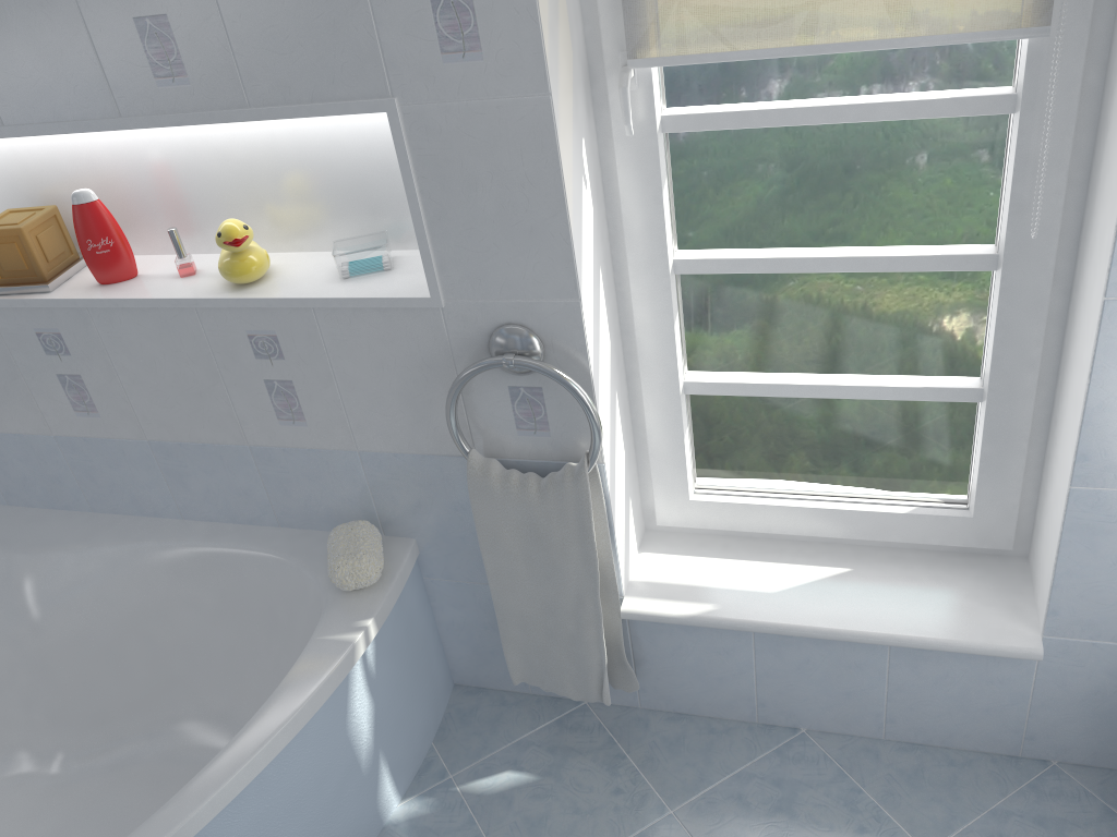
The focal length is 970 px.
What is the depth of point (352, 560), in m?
1.89
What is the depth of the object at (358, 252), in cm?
178.3
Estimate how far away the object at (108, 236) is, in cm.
188.2
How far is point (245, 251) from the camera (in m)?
1.76
